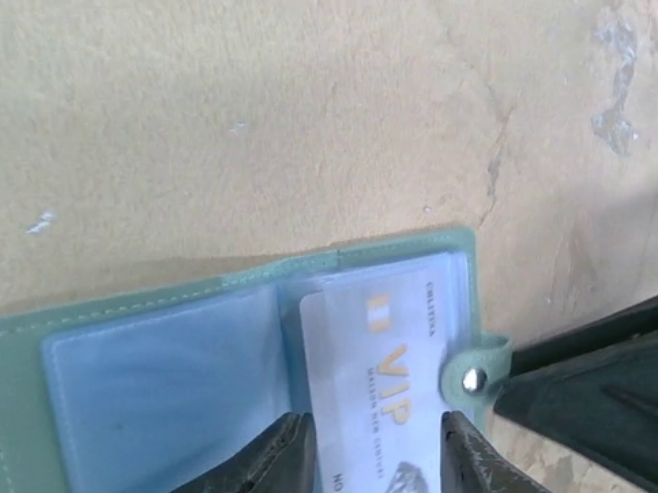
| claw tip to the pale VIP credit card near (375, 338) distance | 4.1 cm. |
